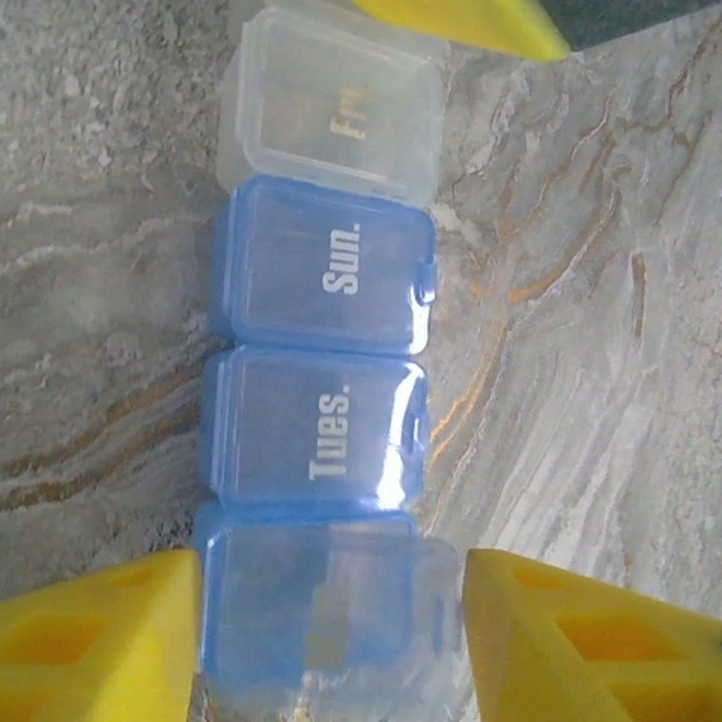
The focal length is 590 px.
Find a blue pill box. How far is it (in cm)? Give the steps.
Position in the image: (319, 266)
Edges: (213, 254), (435, 278)
Span in the image = sqrt((435 - 213)^2 + (278 - 254)^2) = 223 px
Actual span: about 4.2 cm
Distance from the camera = focal length * actual span / span in the image = 590 * 4.2 / 223 = 11.1 cm
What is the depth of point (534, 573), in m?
0.08
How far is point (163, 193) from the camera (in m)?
0.11
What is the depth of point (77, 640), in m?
0.07
